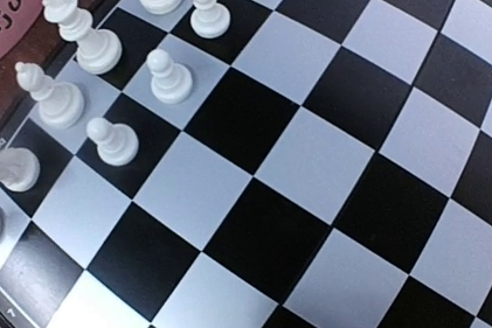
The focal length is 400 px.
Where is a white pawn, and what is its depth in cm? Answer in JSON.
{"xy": [212, 18], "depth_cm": 14.9}
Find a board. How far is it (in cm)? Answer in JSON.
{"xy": [369, 189], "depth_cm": 13.3}
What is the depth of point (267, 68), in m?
0.149
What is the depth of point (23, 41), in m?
0.188
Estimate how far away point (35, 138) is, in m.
0.151
